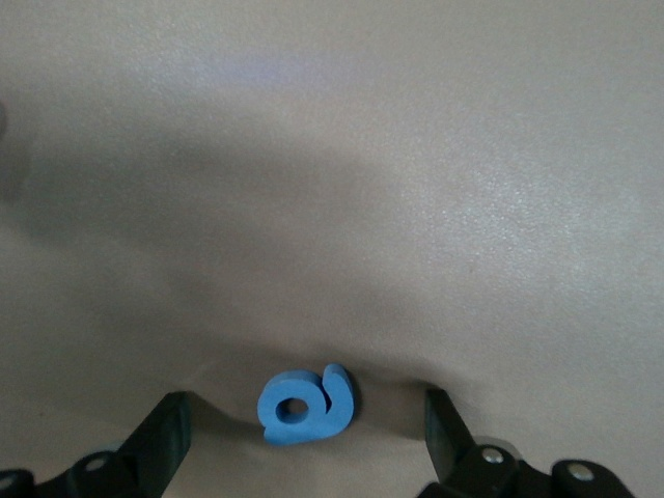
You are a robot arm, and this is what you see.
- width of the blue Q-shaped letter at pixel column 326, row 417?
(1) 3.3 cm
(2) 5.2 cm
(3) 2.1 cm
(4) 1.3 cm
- 1
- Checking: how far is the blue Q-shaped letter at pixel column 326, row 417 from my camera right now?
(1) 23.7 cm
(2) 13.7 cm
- 2
